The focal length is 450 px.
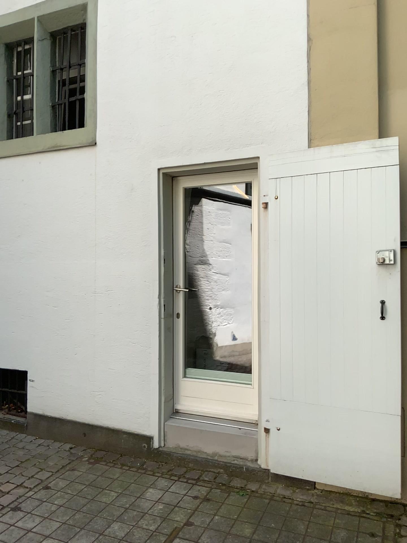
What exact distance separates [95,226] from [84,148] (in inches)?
25.7

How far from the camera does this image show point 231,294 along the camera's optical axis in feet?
14.9

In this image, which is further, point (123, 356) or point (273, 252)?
point (123, 356)

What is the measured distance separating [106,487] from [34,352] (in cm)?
140

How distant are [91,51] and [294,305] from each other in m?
2.61

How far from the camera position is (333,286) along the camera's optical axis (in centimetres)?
272

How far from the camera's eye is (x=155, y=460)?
321 centimetres

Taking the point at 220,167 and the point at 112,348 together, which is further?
the point at 112,348

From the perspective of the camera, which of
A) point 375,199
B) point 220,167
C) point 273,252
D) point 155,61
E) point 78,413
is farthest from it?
point 78,413

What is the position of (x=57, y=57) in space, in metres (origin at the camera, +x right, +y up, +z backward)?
(-1.31, 1.89, -4.02)

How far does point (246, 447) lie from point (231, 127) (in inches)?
86.4

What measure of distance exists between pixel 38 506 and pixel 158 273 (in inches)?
65.9

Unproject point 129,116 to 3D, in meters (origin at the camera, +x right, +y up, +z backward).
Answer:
(-0.58, 1.18, -3.46)

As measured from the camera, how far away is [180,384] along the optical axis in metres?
3.43

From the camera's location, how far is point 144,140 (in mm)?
3398

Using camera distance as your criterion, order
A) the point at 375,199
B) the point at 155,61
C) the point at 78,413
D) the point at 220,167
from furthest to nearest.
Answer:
1. the point at 78,413
2. the point at 155,61
3. the point at 220,167
4. the point at 375,199

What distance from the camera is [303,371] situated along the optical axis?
281 cm

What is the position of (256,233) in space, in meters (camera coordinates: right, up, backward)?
(0.36, 0.25, -3.14)

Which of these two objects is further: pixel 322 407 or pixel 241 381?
pixel 241 381

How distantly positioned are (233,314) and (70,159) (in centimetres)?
211

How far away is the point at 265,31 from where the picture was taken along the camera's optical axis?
9.90 ft

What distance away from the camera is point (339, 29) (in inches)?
112

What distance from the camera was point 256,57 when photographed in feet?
9.96
